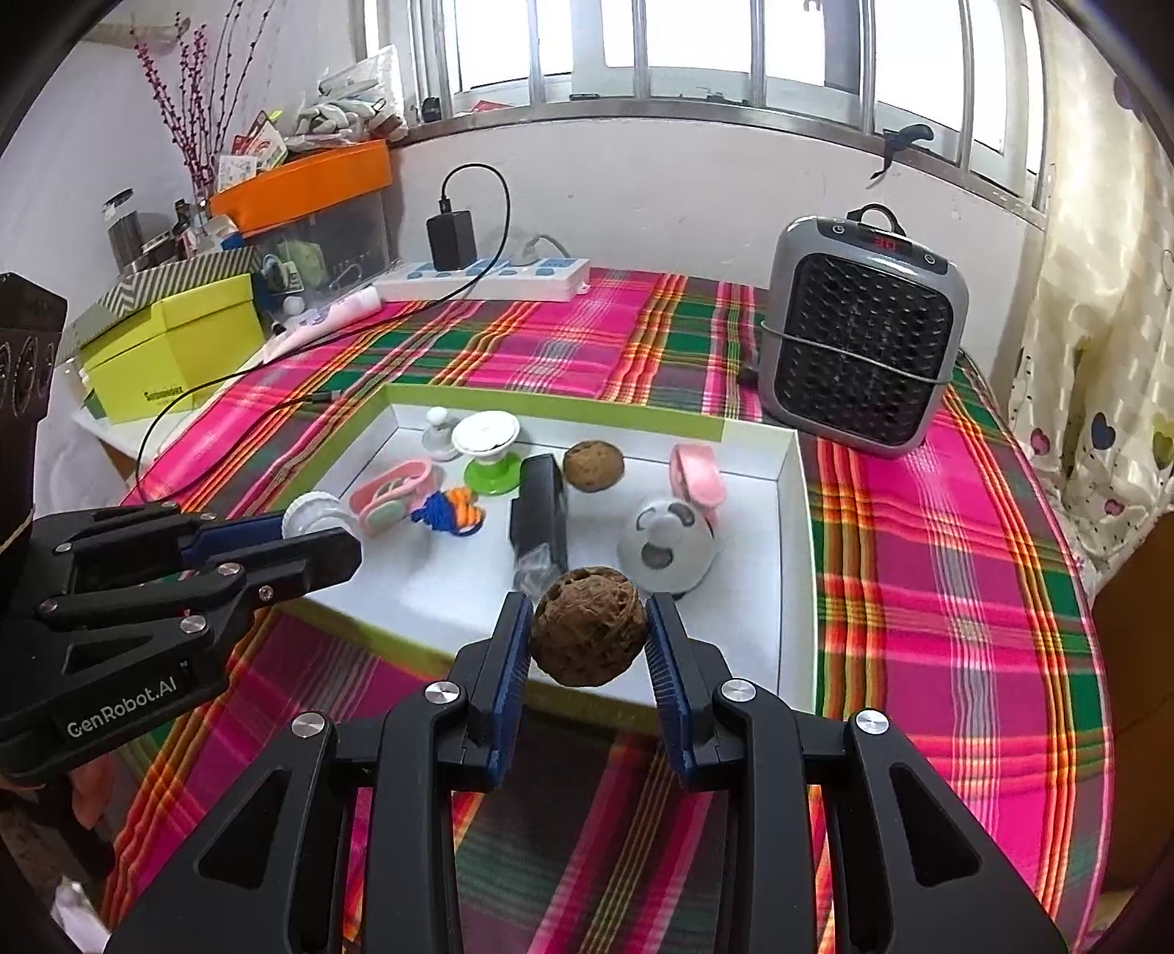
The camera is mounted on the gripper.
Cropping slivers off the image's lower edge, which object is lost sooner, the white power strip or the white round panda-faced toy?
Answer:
The white round panda-faced toy.
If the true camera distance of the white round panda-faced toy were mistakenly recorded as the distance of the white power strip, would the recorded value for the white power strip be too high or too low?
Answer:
Too low.
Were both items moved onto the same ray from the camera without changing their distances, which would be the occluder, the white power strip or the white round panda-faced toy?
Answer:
The white round panda-faced toy.
